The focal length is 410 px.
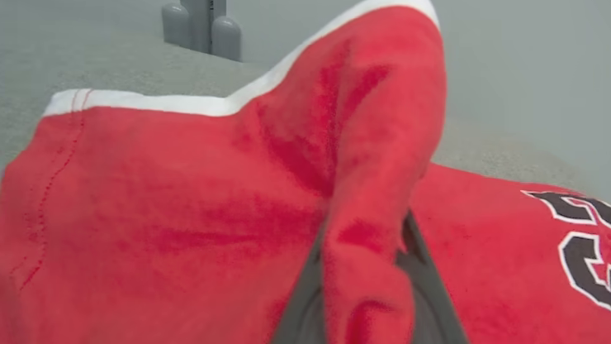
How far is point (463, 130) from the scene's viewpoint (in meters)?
0.329

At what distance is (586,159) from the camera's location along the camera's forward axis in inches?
23.42

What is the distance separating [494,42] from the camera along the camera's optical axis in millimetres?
515

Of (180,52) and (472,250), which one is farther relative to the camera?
(180,52)

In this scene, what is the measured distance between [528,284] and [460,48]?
43.6 centimetres

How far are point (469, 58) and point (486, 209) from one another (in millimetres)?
401

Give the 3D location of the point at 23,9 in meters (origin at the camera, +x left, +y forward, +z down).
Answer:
(0.208, 0.332, -0.121)

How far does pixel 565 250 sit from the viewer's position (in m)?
0.196

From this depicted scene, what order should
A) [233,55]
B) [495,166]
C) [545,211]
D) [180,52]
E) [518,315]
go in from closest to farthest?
[518,315] → [545,211] → [495,166] → [180,52] → [233,55]

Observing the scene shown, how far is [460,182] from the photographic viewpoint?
0.231 m

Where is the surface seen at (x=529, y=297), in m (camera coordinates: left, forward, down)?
(-0.103, 0.171, 0.058)

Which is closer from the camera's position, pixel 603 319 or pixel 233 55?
pixel 603 319

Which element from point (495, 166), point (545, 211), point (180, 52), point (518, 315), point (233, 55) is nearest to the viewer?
point (518, 315)

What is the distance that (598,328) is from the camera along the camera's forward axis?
0.555 feet

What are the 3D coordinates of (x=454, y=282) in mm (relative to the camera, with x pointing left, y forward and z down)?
(-65, 168, 48)

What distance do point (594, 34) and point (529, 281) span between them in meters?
0.462

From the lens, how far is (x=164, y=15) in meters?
0.605

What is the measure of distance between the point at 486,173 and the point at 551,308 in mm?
128

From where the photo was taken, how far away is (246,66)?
350mm

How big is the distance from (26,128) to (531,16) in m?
0.529

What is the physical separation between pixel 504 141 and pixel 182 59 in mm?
268

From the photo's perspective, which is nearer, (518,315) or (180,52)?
(518,315)

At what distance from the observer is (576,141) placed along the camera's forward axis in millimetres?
580
